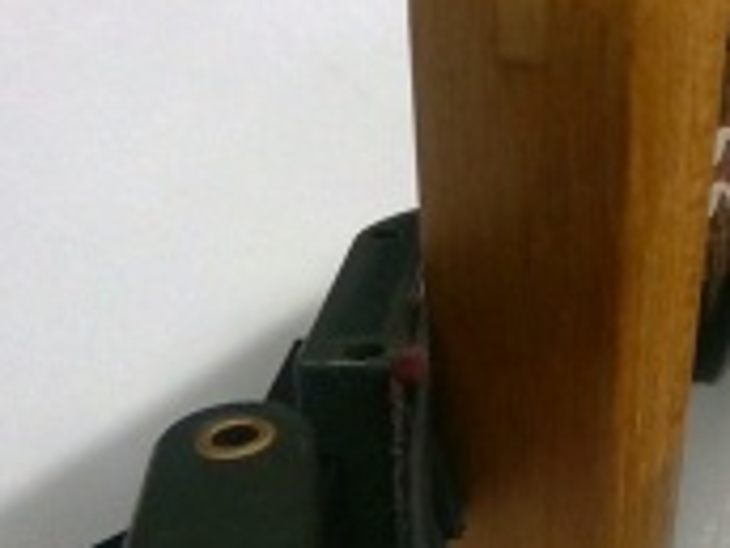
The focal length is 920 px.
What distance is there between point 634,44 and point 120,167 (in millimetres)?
236

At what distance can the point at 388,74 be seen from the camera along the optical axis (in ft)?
1.129

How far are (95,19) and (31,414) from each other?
16.4 centimetres

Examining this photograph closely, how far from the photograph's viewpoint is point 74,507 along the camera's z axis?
0.202m

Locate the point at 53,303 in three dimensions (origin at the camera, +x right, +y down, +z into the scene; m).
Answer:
(-0.074, 0.007, 0.240)

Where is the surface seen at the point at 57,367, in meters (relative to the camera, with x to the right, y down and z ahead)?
(-0.069, 0.021, 0.227)

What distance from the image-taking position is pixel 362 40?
1.169 feet

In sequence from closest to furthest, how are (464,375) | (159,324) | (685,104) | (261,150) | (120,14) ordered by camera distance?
1. (685,104)
2. (464,375)
3. (159,324)
4. (261,150)
5. (120,14)

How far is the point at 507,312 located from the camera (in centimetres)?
7.7

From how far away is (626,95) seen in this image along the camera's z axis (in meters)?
0.062

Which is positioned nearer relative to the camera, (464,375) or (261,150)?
(464,375)

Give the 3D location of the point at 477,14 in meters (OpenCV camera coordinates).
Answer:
(0.008, -0.019, 0.067)

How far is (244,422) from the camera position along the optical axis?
7.5 centimetres

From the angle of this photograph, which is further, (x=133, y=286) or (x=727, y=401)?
(x=133, y=286)

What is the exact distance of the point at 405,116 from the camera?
327mm

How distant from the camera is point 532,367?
7.7cm

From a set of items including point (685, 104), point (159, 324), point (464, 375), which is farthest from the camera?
point (159, 324)

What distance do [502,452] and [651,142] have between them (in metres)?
0.034

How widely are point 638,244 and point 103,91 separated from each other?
0.863ft

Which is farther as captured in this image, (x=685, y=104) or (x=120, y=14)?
(x=120, y=14)

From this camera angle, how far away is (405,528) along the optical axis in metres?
0.079

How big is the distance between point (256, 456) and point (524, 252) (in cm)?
2.6

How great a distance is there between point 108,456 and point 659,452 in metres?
0.159
